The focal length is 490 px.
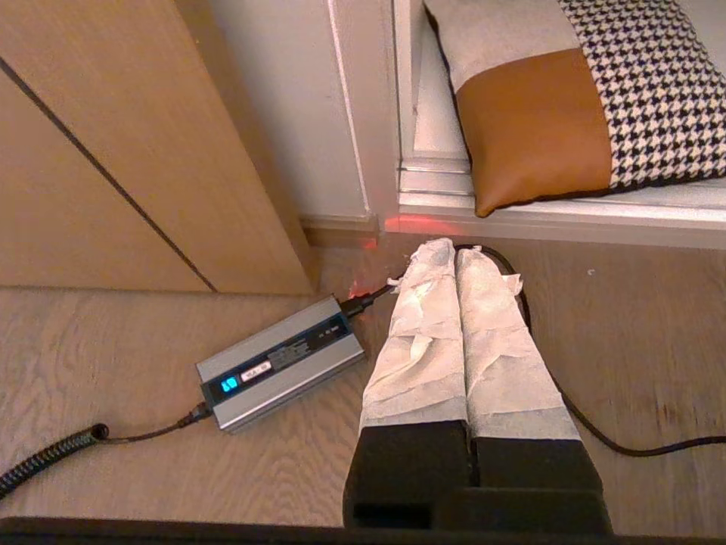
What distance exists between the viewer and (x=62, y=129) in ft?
1.55

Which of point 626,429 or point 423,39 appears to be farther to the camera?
point 423,39

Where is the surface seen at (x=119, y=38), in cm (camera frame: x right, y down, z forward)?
(-17.7, -17.1, 37.3)

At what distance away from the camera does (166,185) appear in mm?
537

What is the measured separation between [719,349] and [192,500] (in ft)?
2.64

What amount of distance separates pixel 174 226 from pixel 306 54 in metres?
0.26

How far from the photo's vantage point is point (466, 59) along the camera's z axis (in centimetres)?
76.1

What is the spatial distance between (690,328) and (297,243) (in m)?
0.61

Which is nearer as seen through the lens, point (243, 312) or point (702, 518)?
point (702, 518)

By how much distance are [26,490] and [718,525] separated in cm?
95.3

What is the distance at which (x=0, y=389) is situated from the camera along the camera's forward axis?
0.80 meters

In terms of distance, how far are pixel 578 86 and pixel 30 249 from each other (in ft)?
2.62

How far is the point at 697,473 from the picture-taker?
63.4cm

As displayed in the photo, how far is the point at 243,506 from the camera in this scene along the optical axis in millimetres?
683

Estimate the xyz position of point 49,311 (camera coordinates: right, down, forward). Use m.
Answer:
(-0.514, 0.064, 0.849)

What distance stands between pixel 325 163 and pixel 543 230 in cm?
37.6

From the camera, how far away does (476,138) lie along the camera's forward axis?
2.331 ft

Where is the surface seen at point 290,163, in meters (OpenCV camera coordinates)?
(-0.097, -0.150, 0.682)

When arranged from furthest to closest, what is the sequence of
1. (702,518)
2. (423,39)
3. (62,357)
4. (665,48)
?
(423,39)
(62,357)
(665,48)
(702,518)

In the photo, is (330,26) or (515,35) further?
(515,35)

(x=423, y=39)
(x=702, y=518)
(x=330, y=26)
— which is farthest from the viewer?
(x=423, y=39)

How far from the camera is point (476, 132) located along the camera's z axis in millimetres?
712

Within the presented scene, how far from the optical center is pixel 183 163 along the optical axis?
502 millimetres
